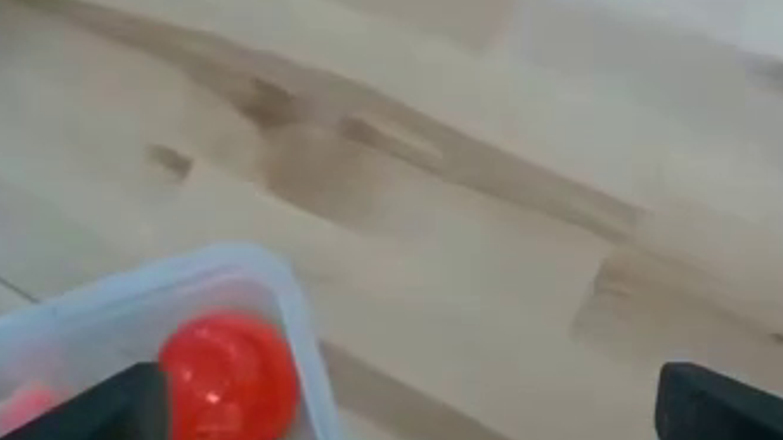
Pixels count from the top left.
1. How far forward along the gripper's axis does the red ball at [230, 384] sit relative to the gripper's fingertips? No need to be exact.
About 14 cm.
2. Should the end effector go left or right so it's aligned with the red ball at [230, 384]?
Left.
